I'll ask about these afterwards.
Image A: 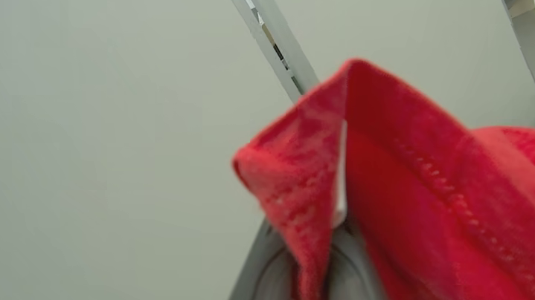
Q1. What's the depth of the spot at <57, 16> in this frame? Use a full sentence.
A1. The distance from the camera to the spot at <57, 16> is 19.6 in.

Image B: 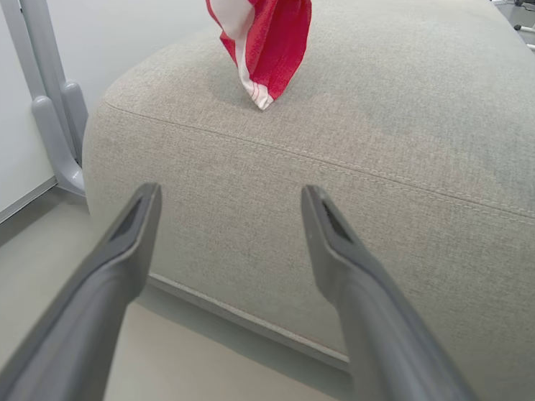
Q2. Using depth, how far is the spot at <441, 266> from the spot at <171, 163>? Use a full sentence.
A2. The 3D distance between the spot at <441, 266> and the spot at <171, 163> comes to 9.7 in.

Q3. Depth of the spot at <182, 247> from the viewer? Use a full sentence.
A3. From the viewpoint of this photo, the spot at <182, 247> is 14.9 in away.

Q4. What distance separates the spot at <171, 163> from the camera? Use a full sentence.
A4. In this image, the depth of the spot at <171, 163> is roughly 13.1 in.

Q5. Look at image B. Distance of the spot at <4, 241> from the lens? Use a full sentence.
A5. The depth of the spot at <4, 241> is 22.9 in.

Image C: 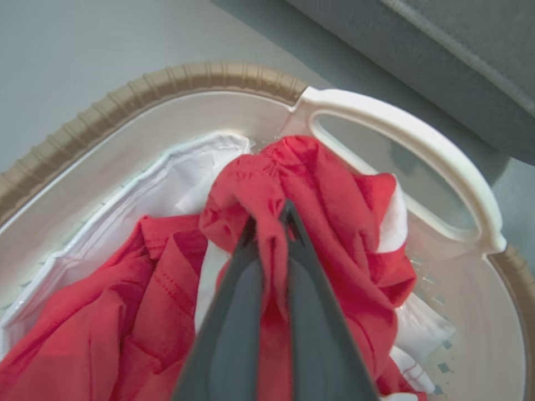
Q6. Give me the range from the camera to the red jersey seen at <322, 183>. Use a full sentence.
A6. In this image, the depth of the red jersey seen at <322, 183> is roughly 4.5 in.

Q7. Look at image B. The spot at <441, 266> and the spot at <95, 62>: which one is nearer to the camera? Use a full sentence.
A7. From the camera's viewpoint, the closer of the spot at <441, 266> and the spot at <95, 62> is the spot at <441, 266>.

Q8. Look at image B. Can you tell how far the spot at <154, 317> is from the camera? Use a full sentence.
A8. The spot at <154, 317> appears at a camera distance of 20.2 in.

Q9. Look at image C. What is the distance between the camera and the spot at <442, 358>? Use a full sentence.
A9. Measured from the camera, the spot at <442, 358> is 6.3 in away.

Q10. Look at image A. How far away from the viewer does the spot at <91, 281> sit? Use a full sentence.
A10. The spot at <91, 281> is at a depth of 18.7 in.

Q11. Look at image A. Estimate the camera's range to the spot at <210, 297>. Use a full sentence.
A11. Relative to the camera, the spot at <210, 297> sits at a depth of 21.7 in.

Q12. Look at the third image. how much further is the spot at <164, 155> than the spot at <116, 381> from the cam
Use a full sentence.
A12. The front-to-back separation from the spot at <116, 381> back to the spot at <164, 155> is 1.1 in.

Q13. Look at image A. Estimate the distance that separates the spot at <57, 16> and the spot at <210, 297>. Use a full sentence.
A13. Measured in 3D, the distance from the spot at <57, 16> to the spot at <210, 297> is 17.6 in.

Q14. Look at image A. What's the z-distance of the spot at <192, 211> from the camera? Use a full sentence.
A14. The spot at <192, 211> is at a depth of 21.9 in.

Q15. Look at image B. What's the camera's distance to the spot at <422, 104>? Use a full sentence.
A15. The range from the camera to the spot at <422, 104> is 13.3 in.

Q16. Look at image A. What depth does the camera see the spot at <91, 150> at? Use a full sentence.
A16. The camera depth at the spot at <91, 150> is 19.5 in.

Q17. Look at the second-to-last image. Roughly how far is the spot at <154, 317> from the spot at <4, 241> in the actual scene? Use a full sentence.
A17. The estimated distance from the spot at <4, 241> to the spot at <154, 317> is 13.1 in.

